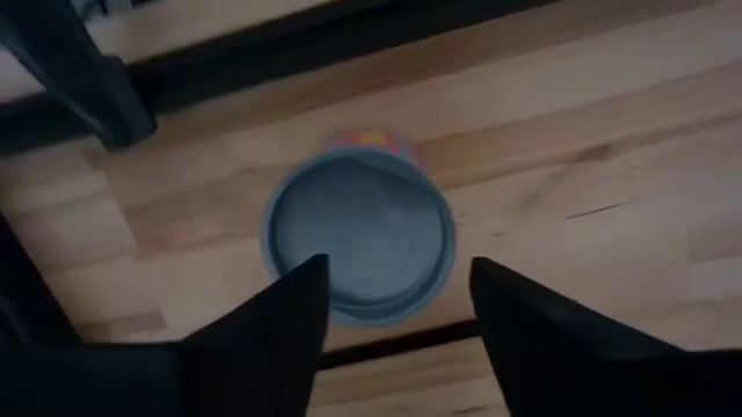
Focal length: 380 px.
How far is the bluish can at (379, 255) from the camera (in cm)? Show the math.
Actual size: about 6.8 cm
Edges: (300, 166), (424, 306)
Size in the image = sqrt((424 - 300)^2 + (306 - 166)^2) = 187 px
Distance from the camera = focal length * actual size / size in the image = 380 * 6.8 / 187 = 13.8 cm
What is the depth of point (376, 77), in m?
0.156
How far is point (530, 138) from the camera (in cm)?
16.3
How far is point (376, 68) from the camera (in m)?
0.155
